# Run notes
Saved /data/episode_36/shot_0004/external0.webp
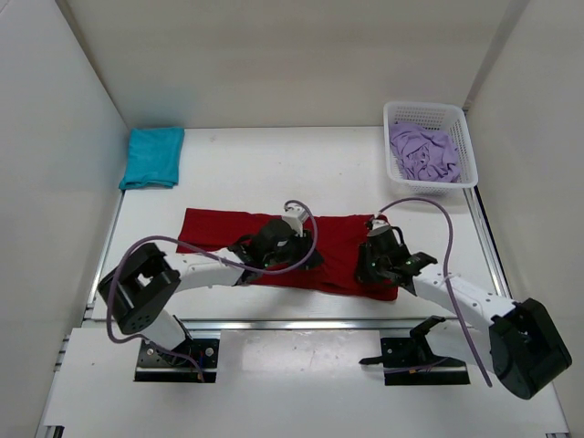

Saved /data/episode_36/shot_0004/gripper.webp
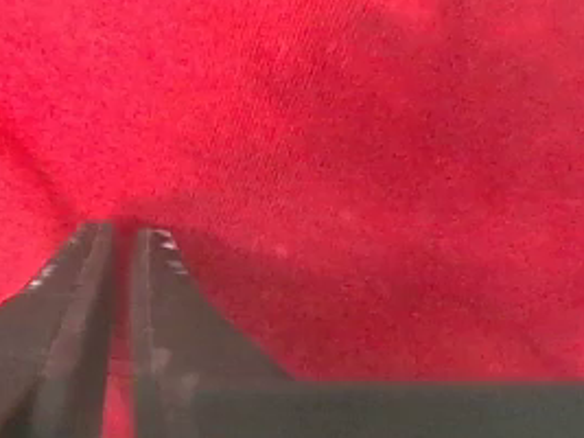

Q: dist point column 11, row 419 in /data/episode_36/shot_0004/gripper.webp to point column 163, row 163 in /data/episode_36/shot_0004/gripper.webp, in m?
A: About 0.088 m.
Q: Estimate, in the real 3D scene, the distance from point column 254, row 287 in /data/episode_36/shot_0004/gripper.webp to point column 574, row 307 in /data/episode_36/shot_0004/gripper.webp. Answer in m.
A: They're about 0.054 m apart.
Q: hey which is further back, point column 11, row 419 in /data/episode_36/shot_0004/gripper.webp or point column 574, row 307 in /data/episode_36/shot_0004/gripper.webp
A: Point column 574, row 307 in /data/episode_36/shot_0004/gripper.webp sits farther back.
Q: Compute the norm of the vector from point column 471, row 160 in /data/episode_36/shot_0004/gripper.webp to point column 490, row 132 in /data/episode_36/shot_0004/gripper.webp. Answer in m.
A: Approximately 0.006 m.
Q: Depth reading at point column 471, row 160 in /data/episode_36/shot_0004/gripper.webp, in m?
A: It's roughly 0.147 m from the lens.
